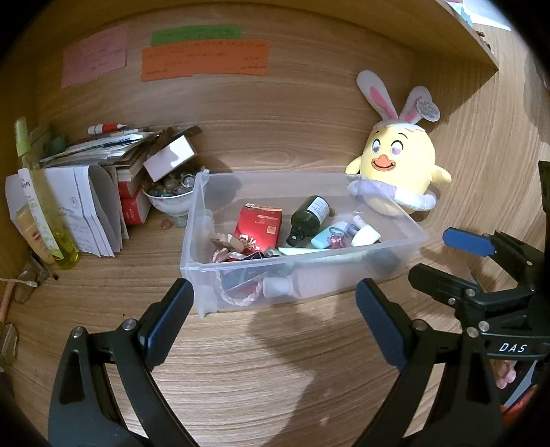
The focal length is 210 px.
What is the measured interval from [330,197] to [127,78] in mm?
400

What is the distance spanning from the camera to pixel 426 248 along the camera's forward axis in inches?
11.81

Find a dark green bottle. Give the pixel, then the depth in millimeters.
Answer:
[309, 216], 272 millimeters

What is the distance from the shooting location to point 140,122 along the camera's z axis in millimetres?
273

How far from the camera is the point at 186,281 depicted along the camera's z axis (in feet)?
0.34

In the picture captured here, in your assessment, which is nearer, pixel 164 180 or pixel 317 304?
pixel 317 304

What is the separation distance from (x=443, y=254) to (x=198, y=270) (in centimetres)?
38.6

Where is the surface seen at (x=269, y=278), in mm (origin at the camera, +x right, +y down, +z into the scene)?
(-4, 46, 171)

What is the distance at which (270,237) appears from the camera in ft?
0.86

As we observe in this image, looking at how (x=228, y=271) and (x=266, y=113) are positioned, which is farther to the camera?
(x=266, y=113)

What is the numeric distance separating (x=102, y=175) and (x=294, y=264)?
24.0 centimetres

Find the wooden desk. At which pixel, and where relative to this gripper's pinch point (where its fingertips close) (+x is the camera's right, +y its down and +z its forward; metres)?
[275, 360], offset (0.001, 0.089, 0.029)

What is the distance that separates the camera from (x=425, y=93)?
0.932ft

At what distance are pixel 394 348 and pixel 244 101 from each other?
1.192 ft

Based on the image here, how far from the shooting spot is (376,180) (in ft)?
1.03

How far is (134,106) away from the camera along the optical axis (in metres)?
0.25

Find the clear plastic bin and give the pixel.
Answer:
(409, 241)

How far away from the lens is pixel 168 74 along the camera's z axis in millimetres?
243

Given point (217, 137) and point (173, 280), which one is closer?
point (173, 280)

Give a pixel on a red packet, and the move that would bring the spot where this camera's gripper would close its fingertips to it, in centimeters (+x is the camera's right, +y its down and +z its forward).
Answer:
(261, 227), offset (-1.7, -2.9, 13.9)

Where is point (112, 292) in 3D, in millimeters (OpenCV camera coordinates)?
(-192, 83, 186)
